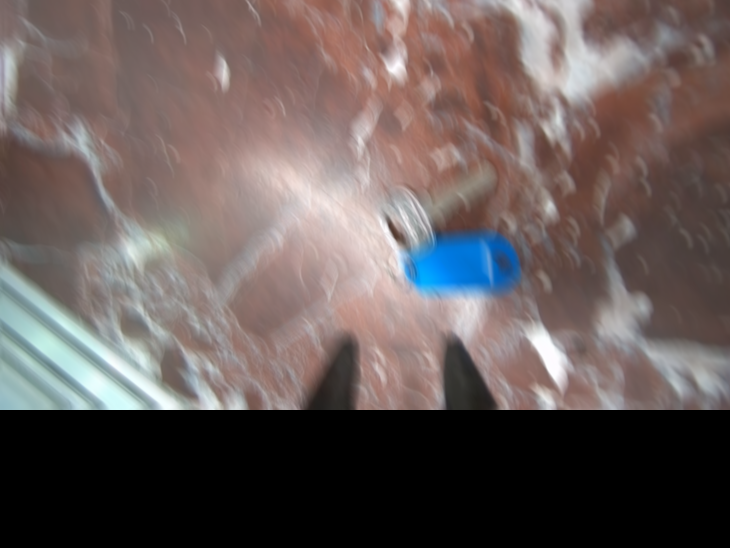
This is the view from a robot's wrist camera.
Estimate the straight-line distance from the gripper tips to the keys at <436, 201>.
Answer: 5.8 cm.
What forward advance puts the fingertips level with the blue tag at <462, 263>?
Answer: 3.9 cm.
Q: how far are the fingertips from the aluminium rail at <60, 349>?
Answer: 25.2 cm.
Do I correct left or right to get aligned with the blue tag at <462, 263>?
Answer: Right.
